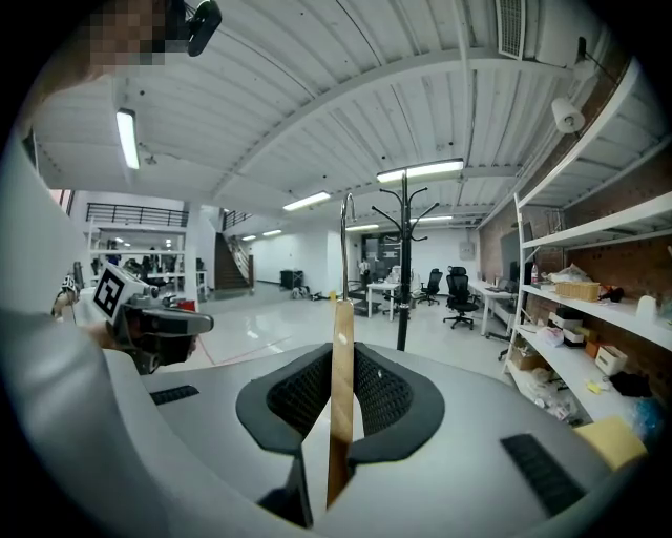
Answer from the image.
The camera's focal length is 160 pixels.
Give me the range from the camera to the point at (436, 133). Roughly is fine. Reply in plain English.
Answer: From the lens, the point at (436, 133) is about 1.5 m away.
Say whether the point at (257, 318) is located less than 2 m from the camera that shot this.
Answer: No
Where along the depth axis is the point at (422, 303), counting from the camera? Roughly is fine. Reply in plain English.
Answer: The depth at the point at (422, 303) is 4.7 m.
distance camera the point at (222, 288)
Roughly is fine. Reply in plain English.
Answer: The camera sees the point at (222, 288) at a depth of 4.8 m.
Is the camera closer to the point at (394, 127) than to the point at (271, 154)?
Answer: Yes
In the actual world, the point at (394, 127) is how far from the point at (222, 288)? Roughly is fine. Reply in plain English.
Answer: The 3D distance between the point at (394, 127) and the point at (222, 288) comes to 6.5 m.
